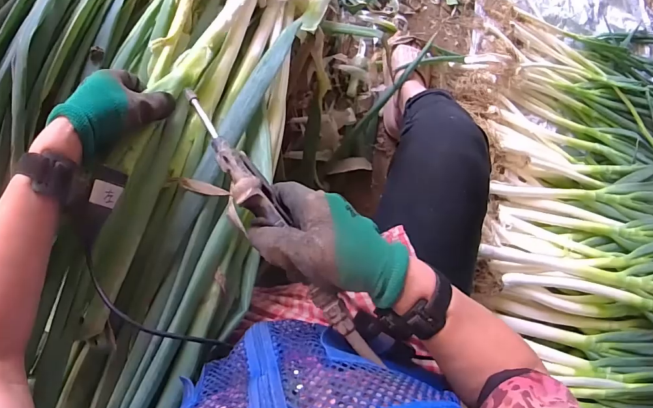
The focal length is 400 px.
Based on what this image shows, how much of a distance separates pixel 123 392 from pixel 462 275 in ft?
1.29

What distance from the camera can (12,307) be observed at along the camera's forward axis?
222 mm

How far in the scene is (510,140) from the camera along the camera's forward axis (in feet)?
2.63

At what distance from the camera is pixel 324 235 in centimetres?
32.3

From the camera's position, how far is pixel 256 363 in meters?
0.33

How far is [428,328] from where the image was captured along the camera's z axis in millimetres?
338

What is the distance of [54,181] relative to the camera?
25.7 centimetres

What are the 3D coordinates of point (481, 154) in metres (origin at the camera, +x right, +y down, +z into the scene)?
(0.199, -0.062, 0.478)

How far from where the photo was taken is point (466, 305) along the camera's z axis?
1.134 feet

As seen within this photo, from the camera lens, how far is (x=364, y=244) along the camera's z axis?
327 millimetres

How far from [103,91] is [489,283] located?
68.7 centimetres

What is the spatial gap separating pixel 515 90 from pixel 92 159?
35.85 inches

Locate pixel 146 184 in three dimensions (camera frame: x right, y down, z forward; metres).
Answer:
(-0.183, -0.021, 0.381)

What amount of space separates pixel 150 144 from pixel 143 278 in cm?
14.0

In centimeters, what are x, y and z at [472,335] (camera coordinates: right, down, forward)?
(13.9, 11.3, 33.6)

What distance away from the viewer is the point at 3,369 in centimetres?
20.4

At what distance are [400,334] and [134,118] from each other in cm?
31.9
